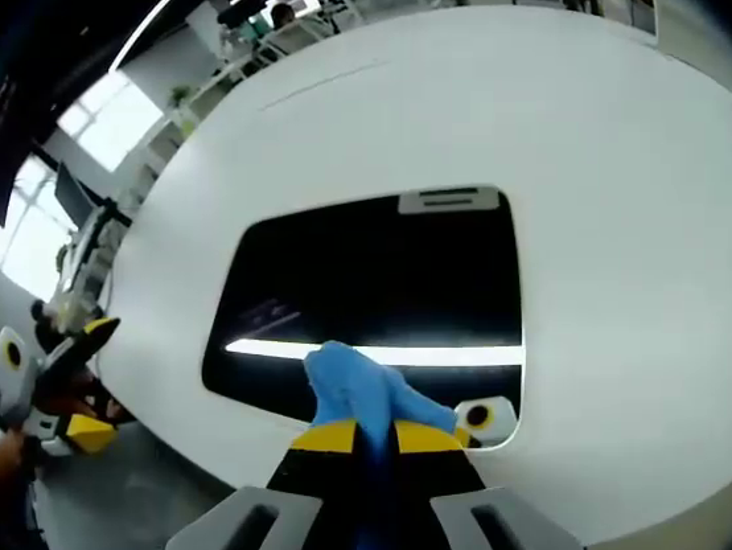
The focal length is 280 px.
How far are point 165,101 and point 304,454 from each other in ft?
18.088

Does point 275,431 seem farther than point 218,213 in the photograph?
No

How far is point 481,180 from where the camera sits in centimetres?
18.4

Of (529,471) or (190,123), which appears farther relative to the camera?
(190,123)

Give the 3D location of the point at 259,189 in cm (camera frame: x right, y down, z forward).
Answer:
(-12.2, -10.1, 29.6)

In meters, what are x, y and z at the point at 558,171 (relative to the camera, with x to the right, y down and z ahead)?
(0.144, -0.081, 0.163)

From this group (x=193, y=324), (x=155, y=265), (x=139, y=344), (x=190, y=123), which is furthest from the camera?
(x=190, y=123)

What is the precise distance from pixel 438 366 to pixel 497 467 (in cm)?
6.2

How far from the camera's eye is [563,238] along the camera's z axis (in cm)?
14.1

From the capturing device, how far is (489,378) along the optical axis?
119mm

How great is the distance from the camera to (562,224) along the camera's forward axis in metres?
0.145

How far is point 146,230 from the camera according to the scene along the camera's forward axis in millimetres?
462

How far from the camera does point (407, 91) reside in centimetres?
29.0

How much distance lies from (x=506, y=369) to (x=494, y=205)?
10.3 centimetres

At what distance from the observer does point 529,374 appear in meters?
0.116

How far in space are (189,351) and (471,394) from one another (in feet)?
0.795

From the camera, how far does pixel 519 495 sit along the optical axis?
8.8 cm
